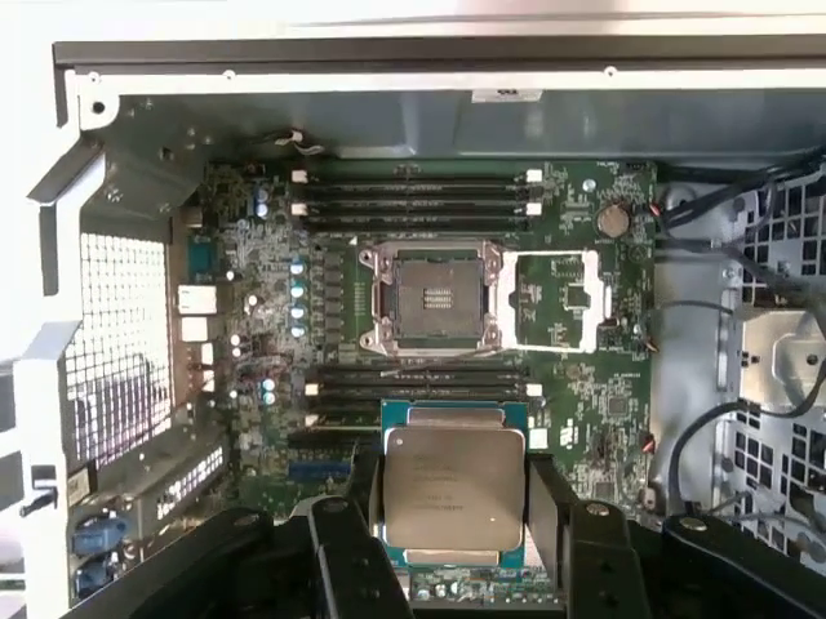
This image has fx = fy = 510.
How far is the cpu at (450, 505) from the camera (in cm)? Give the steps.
Actual size ≈ 5.0 cm
Edges: (450, 563), (452, 402)
Size in pixels = sqrt((452 - 450)^2 + (563 - 402)^2) = 161 px
Distance = focal length * actual size / size in pixels = 510 * 5.0 / 161 = 15.8 cm
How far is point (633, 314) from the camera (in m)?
0.338
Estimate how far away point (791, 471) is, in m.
0.295
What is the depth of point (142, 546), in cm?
24.1
